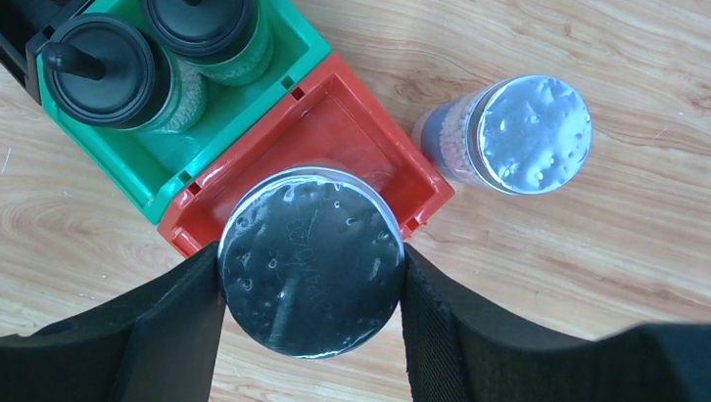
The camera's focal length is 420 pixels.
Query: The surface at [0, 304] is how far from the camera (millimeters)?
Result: 337 millimeters.
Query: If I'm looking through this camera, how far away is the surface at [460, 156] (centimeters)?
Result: 23.0 centimeters.
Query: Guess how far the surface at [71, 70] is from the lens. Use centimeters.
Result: 18.9 centimeters.
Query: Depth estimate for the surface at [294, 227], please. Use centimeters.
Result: 12.2 centimeters.
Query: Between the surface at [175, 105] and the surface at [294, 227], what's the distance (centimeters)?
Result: 18.2 centimeters.
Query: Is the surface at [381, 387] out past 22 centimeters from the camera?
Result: Yes.
